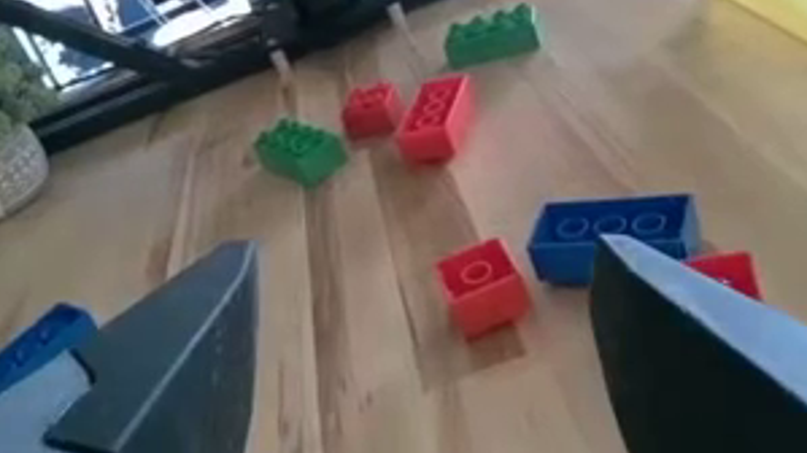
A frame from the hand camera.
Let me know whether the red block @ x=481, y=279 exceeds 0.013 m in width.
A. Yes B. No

A

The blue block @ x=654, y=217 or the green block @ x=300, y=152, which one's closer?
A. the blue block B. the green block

A

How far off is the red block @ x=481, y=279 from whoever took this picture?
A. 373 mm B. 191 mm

A

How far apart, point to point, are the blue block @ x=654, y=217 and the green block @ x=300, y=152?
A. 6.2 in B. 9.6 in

B

